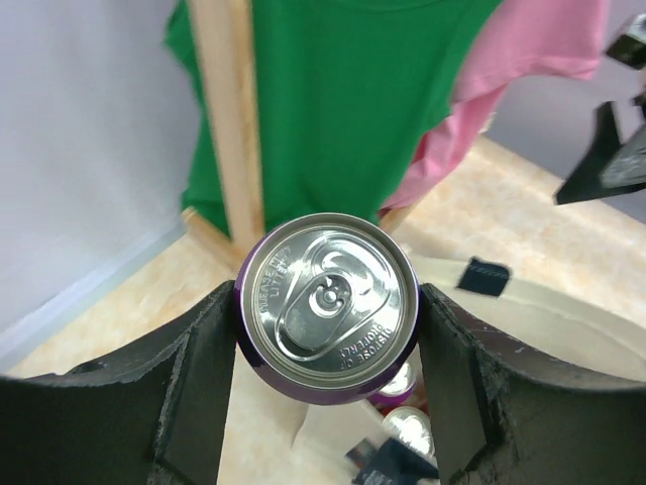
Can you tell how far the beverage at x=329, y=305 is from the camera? 12.5 cm
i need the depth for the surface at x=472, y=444 8.6 cm
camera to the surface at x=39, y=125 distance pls 38.5 cm
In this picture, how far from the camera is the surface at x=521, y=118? 80.1 cm
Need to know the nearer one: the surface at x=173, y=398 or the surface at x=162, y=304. the surface at x=173, y=398
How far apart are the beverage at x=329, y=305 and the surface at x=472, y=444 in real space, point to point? 5.6 cm
